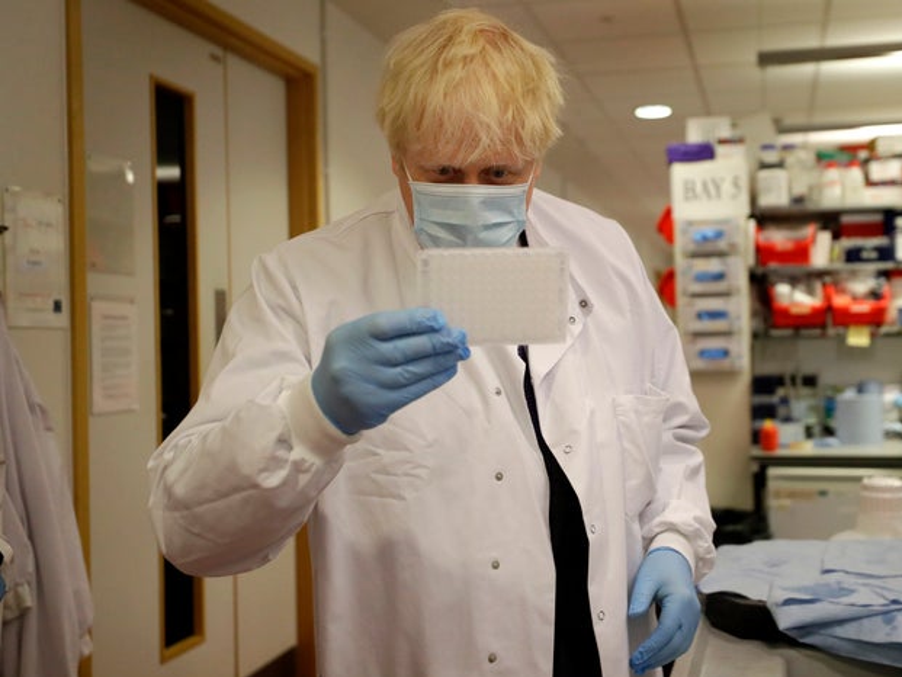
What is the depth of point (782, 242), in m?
4.55
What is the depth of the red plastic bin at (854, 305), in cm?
458.6
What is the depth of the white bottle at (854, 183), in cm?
460.9
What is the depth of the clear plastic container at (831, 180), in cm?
460.9
